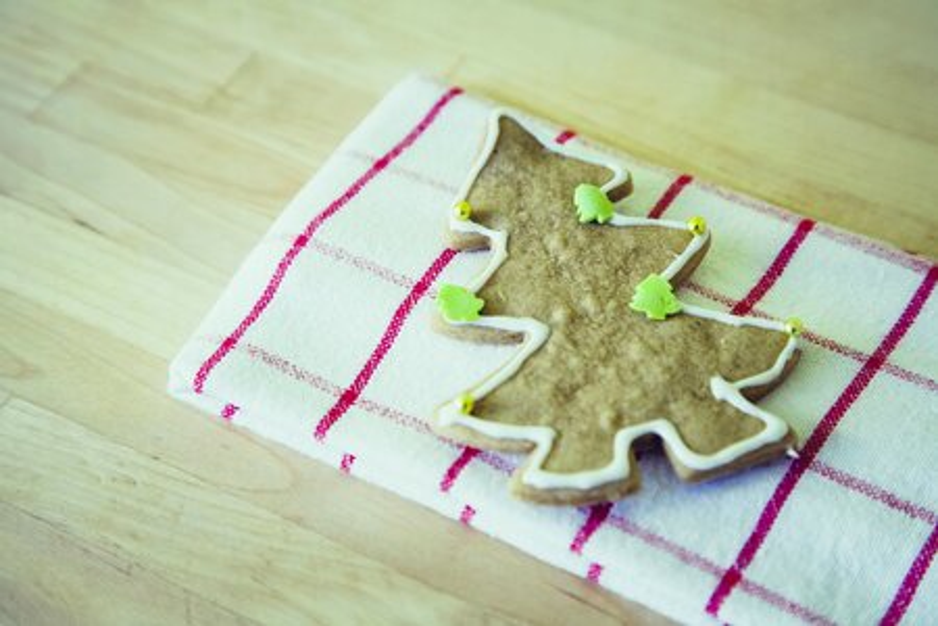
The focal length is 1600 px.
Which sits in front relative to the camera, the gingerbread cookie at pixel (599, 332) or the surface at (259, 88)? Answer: The gingerbread cookie at pixel (599, 332) is in front.
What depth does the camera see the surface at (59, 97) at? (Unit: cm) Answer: 47.3 cm.
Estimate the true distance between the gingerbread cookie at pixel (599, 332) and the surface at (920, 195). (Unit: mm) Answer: I get 120 mm.
